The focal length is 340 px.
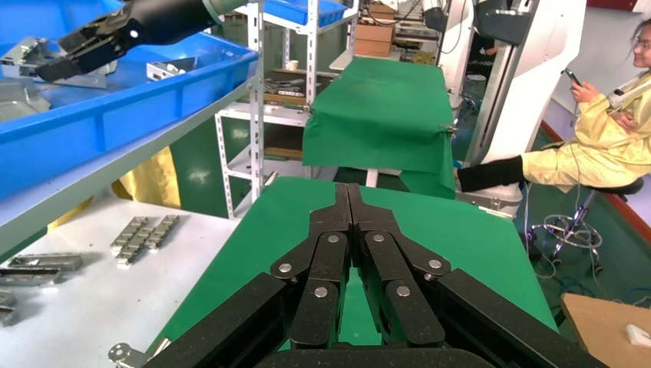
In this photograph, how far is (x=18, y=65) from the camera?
385 millimetres
